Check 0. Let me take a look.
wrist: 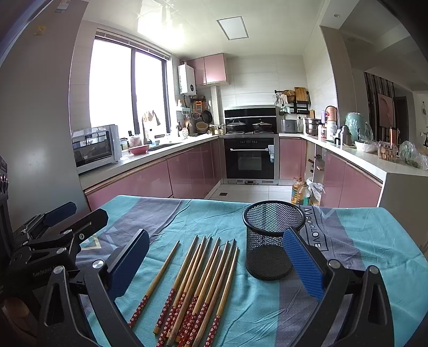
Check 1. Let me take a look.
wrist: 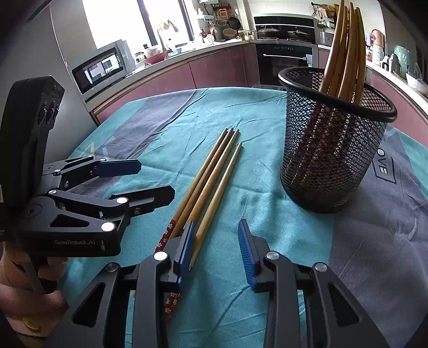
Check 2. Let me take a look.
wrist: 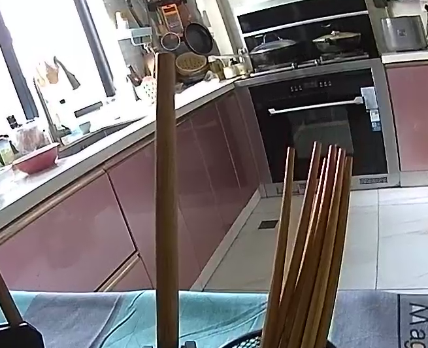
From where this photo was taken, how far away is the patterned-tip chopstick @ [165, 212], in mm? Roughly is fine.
108
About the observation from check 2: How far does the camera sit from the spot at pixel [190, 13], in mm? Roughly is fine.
2833
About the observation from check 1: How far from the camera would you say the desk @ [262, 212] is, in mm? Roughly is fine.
133
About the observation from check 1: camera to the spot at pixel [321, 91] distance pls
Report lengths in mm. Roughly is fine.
98
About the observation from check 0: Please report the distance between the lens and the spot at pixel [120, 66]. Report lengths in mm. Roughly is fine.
1258
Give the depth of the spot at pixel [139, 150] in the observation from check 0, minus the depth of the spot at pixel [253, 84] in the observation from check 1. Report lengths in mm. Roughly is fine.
-810
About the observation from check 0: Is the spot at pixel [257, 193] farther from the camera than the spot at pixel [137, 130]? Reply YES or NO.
YES
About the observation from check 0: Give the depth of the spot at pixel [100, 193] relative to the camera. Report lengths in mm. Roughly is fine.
664
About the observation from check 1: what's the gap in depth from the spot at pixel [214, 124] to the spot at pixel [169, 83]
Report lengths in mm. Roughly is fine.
574
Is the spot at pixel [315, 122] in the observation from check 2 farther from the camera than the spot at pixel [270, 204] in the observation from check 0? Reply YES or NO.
YES
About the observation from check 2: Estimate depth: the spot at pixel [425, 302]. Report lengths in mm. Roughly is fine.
331
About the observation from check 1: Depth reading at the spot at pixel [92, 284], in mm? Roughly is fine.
49
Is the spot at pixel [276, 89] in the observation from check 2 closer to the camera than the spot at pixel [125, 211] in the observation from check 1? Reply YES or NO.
NO
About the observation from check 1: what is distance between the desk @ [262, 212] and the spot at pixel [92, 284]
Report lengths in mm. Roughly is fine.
130
